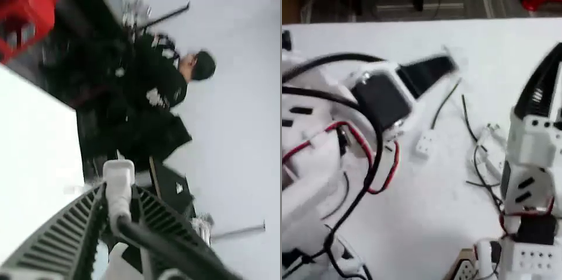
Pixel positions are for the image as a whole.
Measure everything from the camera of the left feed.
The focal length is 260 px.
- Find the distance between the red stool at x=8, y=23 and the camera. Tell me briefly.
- About 1.50 m.
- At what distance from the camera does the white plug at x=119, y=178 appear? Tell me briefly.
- Close to 0.12 m.
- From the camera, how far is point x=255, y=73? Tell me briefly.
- 2.52 m.
